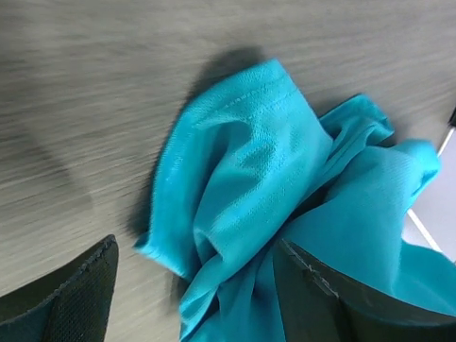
(1) Check the distance from my fingertips to the turquoise cloth at (248, 150). Measure in cm. No need to be exact. Tell me briefly.
Solution: It's 5 cm.
